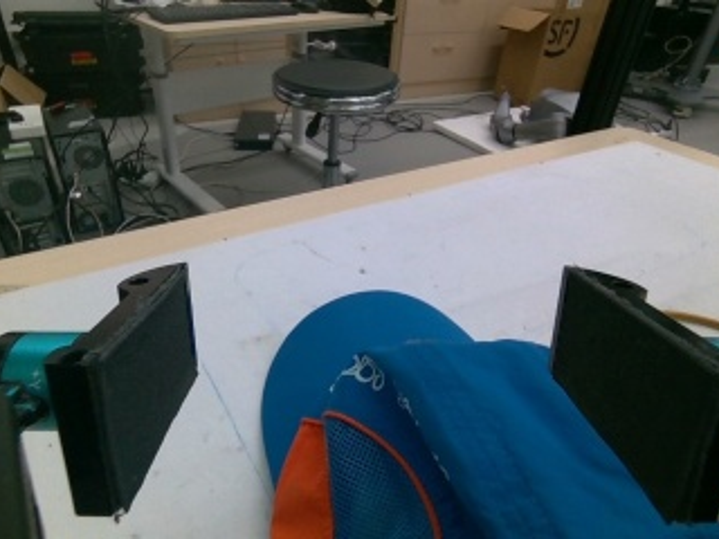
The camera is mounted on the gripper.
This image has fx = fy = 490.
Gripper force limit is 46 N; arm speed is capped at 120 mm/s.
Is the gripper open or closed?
Open
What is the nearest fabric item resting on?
A white tabletop with a wooden edge
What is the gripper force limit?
46 N
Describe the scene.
A blue cap with orange and mesh parts lies on a white table between two black gripper jaws. Behind the table is a cluttered workspace with a round black stool, a desk, computer towers, a cardboard box and many cables on the floor.
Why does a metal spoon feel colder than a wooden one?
Metal conducts heat away from your hand faster than wood does.
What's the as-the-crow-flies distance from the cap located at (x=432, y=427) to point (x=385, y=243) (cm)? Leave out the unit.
28.1
